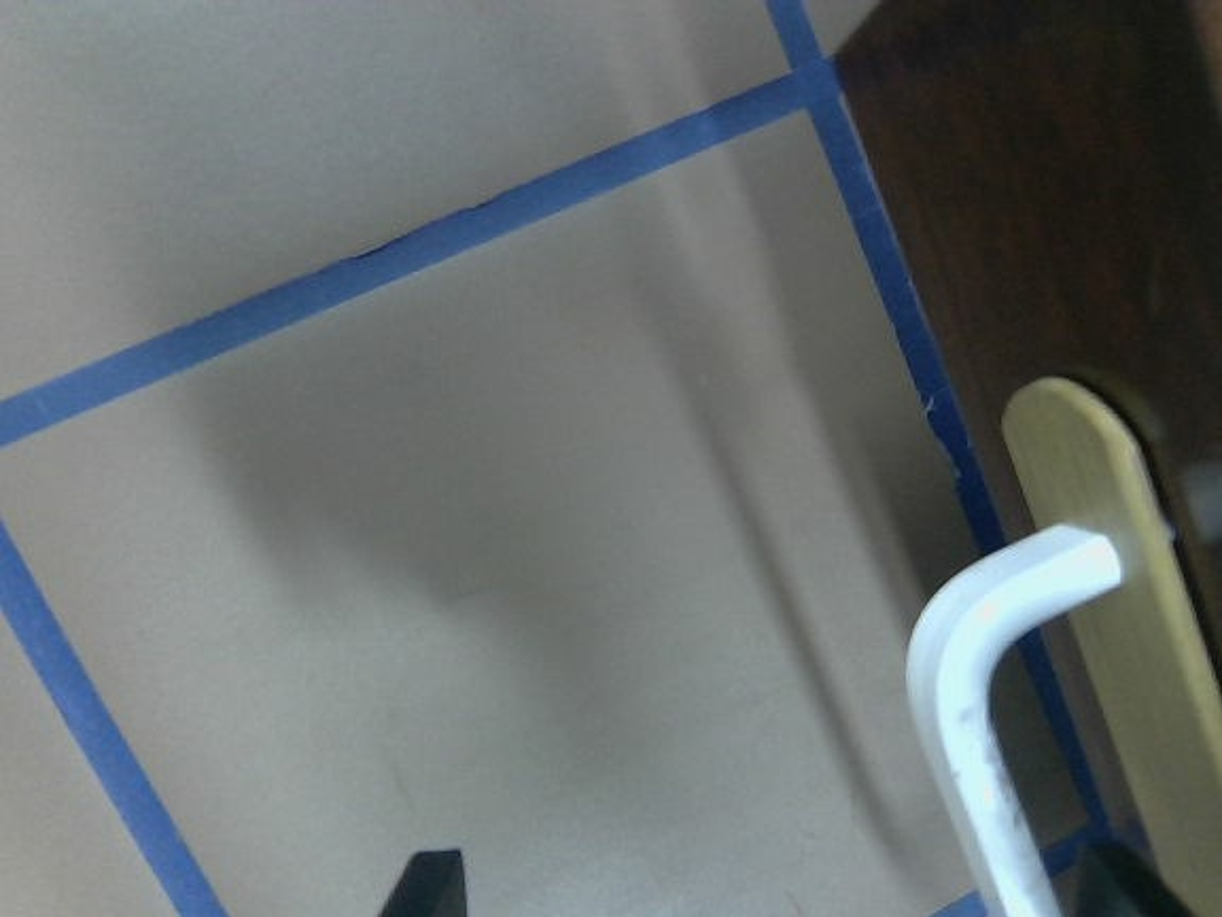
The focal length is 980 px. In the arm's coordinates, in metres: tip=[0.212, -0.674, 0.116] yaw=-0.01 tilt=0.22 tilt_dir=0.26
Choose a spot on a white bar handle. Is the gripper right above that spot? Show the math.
White bar handle: at (1053, 572)
Going straight down, the gripper lands at: (645, 697)
Gap right in the picture ≈ 0.055 m
Gap up in the picture ≈ 0.046 m
Picture right, in the arm's axes = (cos(yaw), sin(yaw)) = (cos(-0.01), sin(-0.01)) = (1.000, -0.010)
Picture up, in the arm's axes = (-sin(yaw), cos(yaw)) = (0.010, 1.000)
Move = gap right × picture right + gap up × picture up = 0.055 × (1.000, -0.010) + 0.046 × (0.010, 1.000) = (0.055, 0.045) m
New position = tip + move = (0.212, -0.674) + (0.055, 0.045) = (0.267, -0.629) m
Length of the move = √(0.055² + 0.045²) = 0.071 m
Lined up (within 0.02 m)? 0.071 ≥ 0.02, so no
